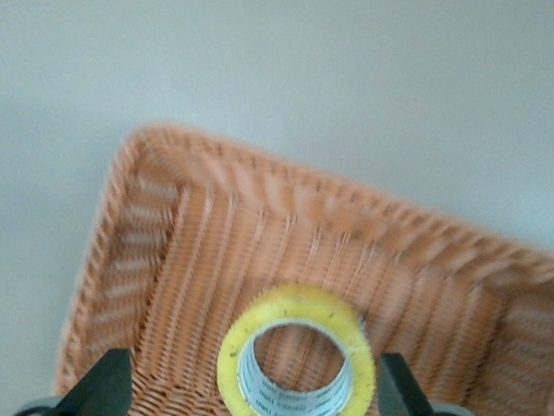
What depth does the camera see pixel (x=323, y=202) at?
a: 16.4 centimetres
b: 29.9 centimetres
=> b
What depth does the camera see pixel (x=347, y=274) at?
a: 34.1 centimetres
b: 18.3 centimetres
c: 63.5 centimetres
d: 9.8 centimetres
=> a
What depth does the camera see pixel (x=471, y=63) at?
a: 32.8 centimetres
b: 46.8 centimetres
c: 95.3 centimetres
d: 66.7 centimetres
=> a
What depth does the camera see pixel (x=376, y=21) at?
a: 33.4 centimetres
b: 71.7 centimetres
c: 15.5 centimetres
=> a
What depth does the camera see pixel (x=94, y=73) at?
a: 36.1 centimetres
b: 17.2 centimetres
=> a
What depth does the camera see pixel (x=533, y=119) at?
a: 65.6 centimetres
b: 32.5 centimetres
=> b
How far apart, point to point, are pixel (x=310, y=12) and pixel (x=347, y=274)?
a: 15.2 centimetres
b: 21.3 centimetres
=> b
